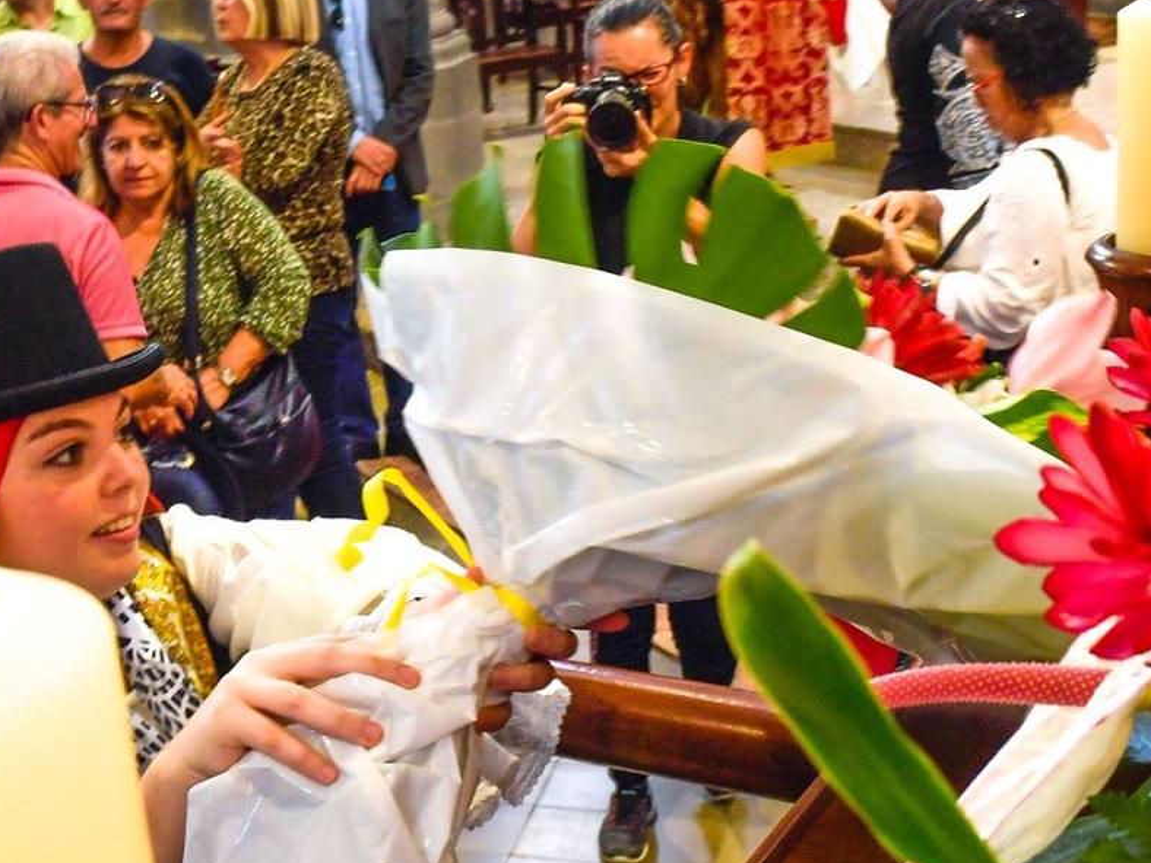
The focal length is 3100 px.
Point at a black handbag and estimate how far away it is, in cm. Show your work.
Location: (250, 418)
Opposite edges: (186, 202), (285, 514)
Size in pixels = √((285 - 186)² + (514 - 202)²) = 327 px
Physical size ≈ 50.8 cm
Depth = focal length · physical size / size in pixels = 3100 · 50.8 / 327 = 481.6 cm
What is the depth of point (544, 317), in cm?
217.7
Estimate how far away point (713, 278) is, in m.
2.148
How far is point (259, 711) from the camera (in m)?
2.240
